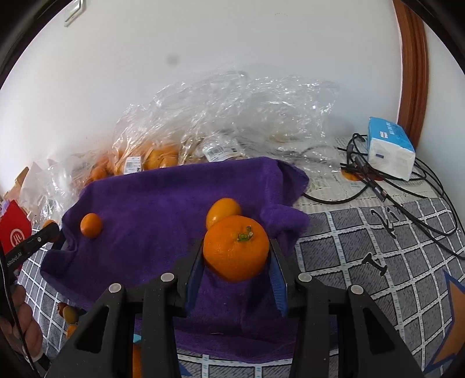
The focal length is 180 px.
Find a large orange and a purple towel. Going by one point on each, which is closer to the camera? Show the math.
Large orange: pixel (236, 244), depth ≈ 9.5 cm
Purple towel: pixel (152, 214), depth ≈ 22.2 cm
Compare the depths: 9.5 < 22.2
Closer: large orange
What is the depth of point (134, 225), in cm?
21.3
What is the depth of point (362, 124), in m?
0.319
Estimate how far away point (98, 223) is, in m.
0.202
